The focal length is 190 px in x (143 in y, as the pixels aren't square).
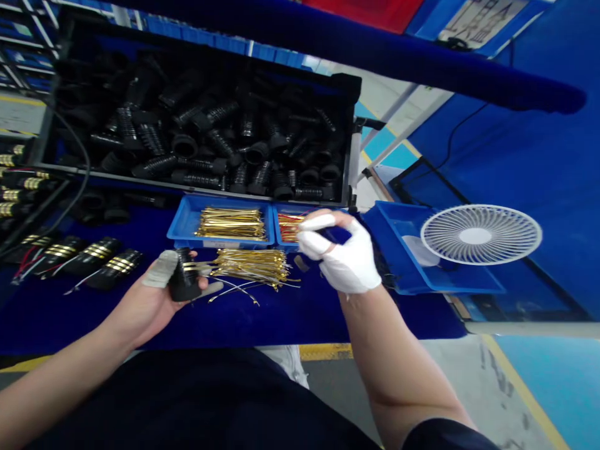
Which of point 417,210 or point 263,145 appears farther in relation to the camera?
point 417,210

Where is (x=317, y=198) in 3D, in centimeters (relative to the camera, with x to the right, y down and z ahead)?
(3.4, -7.6, 43.7)

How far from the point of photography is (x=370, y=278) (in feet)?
0.805

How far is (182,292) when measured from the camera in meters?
0.232

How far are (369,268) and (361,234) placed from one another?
0.175 feet

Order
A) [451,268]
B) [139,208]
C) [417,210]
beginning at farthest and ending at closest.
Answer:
1. [417,210]
2. [451,268]
3. [139,208]

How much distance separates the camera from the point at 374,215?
58.3cm

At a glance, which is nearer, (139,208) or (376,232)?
(139,208)

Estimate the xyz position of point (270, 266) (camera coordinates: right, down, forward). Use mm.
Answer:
(-62, 112, 396)

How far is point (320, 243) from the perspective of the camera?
226 mm

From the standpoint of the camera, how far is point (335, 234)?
0.776ft

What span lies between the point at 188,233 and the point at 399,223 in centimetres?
61.5

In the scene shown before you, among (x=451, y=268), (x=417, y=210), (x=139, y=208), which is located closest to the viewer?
(x=139, y=208)

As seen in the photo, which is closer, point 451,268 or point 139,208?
point 139,208

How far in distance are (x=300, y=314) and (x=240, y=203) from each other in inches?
12.94

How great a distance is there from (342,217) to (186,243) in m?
0.305

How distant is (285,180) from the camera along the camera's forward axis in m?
0.418

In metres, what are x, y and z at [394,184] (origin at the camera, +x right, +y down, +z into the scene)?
(0.338, -0.201, 0.810)

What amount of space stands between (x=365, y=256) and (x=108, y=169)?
0.469 m

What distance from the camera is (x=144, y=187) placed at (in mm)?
356

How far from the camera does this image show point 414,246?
576 mm

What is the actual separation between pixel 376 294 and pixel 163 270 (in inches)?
10.10

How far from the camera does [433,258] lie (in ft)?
1.851
